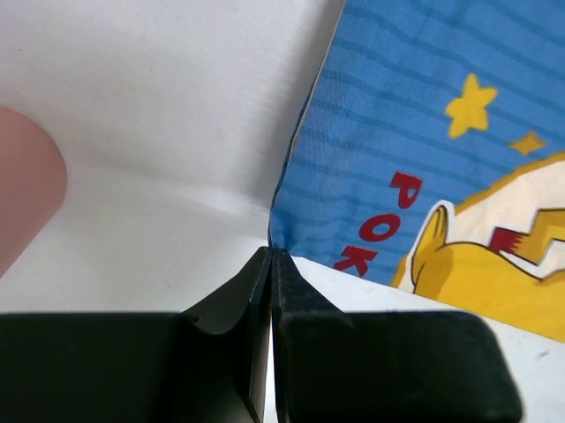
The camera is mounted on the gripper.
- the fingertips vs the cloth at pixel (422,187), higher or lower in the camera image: Lower
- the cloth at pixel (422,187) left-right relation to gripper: Right
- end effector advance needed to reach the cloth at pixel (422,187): 0.036 m
